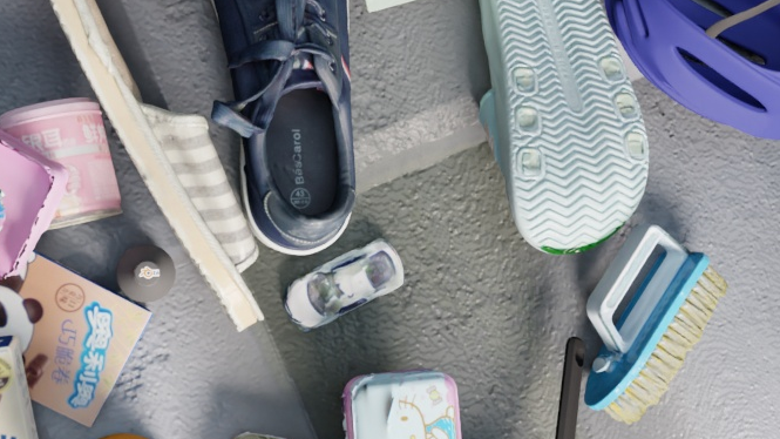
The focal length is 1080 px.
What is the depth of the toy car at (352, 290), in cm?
75.7
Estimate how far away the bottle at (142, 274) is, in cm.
68.8
